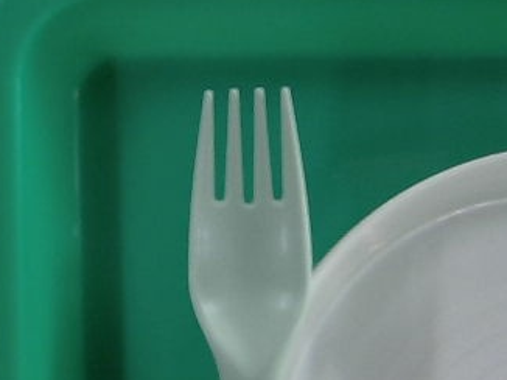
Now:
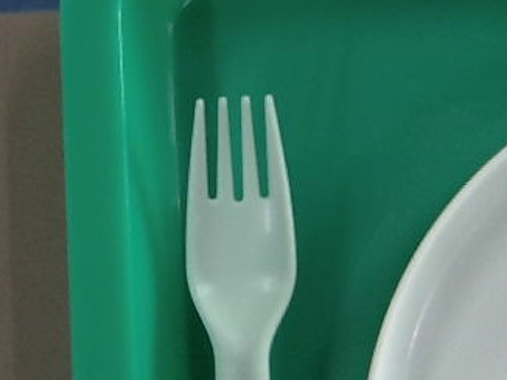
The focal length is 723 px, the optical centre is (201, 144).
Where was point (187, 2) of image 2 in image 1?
[93, 68]
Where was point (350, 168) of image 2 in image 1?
hidden
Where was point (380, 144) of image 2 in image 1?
hidden
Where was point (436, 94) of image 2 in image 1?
[318, 159]
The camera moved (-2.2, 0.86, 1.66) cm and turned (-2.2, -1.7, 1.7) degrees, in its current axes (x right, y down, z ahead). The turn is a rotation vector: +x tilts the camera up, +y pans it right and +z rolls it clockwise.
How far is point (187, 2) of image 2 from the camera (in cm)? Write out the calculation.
Same point in image 1: (93, 68)
Lens distortion: small
Without the rotation = (93, 68) rotated by (2.2, 1.7, -1.7) degrees = (112, 43)
Shift in x = 112 - 187 = -75 px
Pixels from centre = 112 - 201 = -89 px
Depth = (focal length · move right - pixels from centre · move ahead) / shift = (723 · (-2.2) - (-89) · 1.66) / (-75) = (-1590.6 - (-147.74)) / (-75) = -1442.86 / (-75) = 19.2 cm
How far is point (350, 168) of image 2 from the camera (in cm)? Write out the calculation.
Same point in image 1: hidden, so can't triangulate
Depth by eye ≈ 19.0 cm
